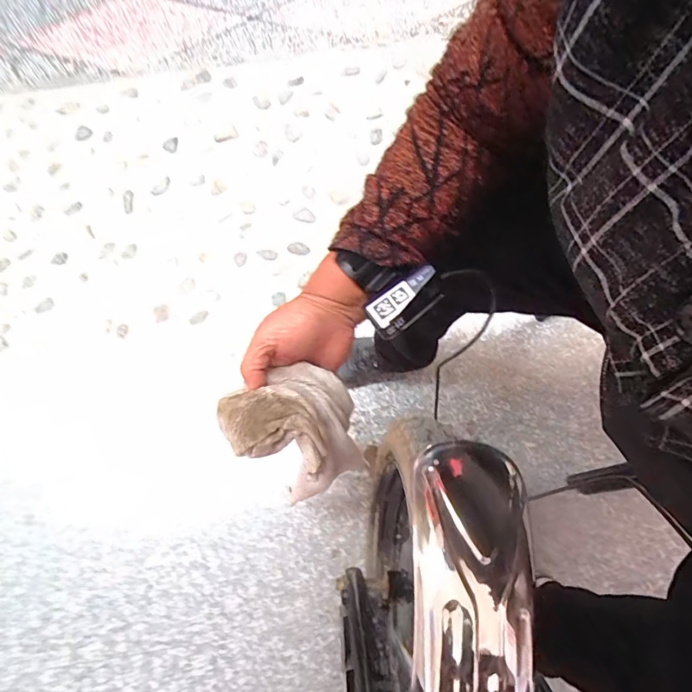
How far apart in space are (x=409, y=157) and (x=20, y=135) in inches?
44.03

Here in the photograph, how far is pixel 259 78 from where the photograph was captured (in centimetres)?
102.7

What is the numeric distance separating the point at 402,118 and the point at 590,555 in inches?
40.81

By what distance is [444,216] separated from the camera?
0.349m

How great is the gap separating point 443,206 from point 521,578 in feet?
1.045

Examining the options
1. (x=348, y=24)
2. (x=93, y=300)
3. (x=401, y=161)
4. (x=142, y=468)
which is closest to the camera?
(x=401, y=161)

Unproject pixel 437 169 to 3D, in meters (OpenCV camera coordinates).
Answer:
(0.073, -0.141, 0.332)

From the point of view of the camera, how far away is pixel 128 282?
0.952m

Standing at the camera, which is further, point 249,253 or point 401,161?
point 249,253

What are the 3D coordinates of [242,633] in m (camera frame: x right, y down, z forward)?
(-0.181, 0.504, 0.730)

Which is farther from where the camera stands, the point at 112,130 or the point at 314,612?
the point at 112,130

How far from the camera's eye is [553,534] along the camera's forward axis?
78.9 cm

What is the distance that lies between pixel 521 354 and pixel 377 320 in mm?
660

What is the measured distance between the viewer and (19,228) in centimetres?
98.7

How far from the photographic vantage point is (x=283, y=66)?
103.1cm

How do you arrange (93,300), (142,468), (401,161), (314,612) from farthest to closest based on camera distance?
(93,300) > (142,468) > (314,612) > (401,161)

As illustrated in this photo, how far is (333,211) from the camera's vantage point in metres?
0.994

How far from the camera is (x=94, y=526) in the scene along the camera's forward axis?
798mm

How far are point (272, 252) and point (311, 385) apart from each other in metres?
0.672

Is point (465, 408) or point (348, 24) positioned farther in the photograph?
point (348, 24)

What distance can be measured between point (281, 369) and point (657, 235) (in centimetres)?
28.8

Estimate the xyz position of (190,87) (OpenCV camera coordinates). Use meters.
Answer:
(-0.396, -0.656, 1.053)

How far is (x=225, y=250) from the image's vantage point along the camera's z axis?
96.7 cm
